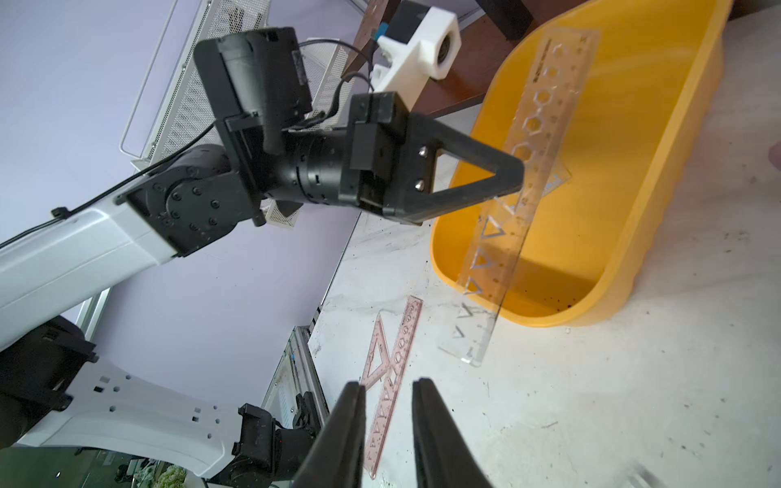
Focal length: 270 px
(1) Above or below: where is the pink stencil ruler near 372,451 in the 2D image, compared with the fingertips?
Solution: The pink stencil ruler near 372,451 appears below the fingertips in the 2D image.
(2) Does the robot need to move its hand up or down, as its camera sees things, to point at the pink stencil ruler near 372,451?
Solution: Looks like down.
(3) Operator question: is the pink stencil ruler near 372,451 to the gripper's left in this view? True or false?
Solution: True.
